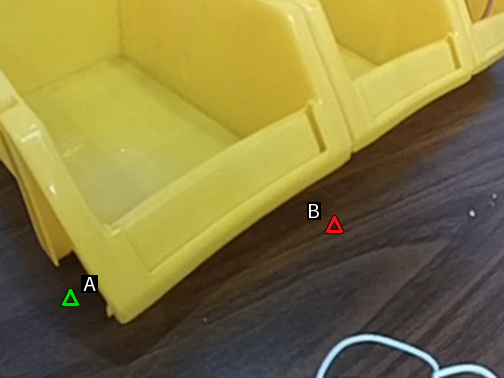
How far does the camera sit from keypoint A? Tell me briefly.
Depth: 19.0 centimetres.
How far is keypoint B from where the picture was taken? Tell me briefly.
Roughly 22.4 centimetres.
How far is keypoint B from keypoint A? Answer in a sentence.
It's about 11.7 centimetres.
